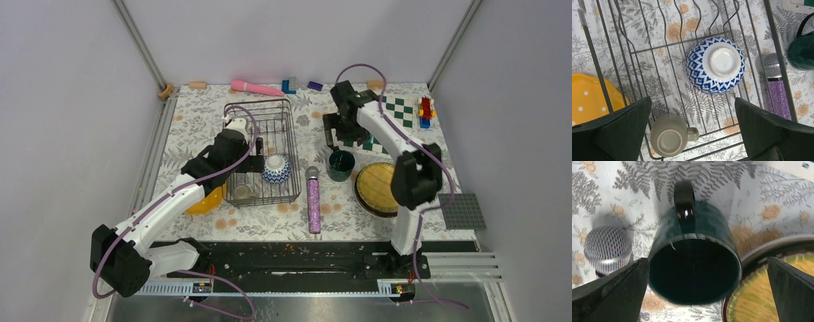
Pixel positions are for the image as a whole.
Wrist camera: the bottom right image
- Is the dark teal mug seen at (695, 257) left or right of the gripper, and by how much?
- 1.7 centimeters left
